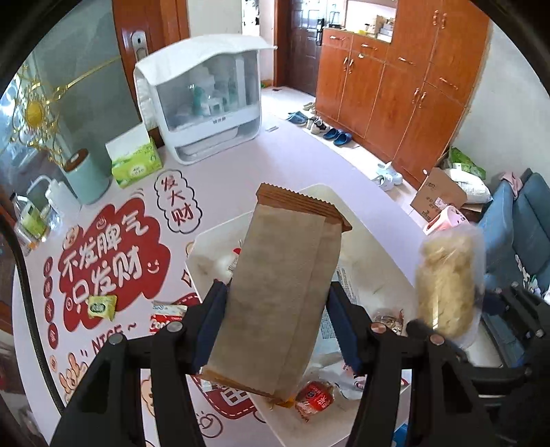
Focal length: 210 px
How far should the jaws open to grab the long beige snack bar at (262, 349)? Reply in plain English. Looks like 0.052 m.
What distance is the long beige snack bar at (262, 349) from the camera at? Reply in plain English. It's about 0.102 m away.
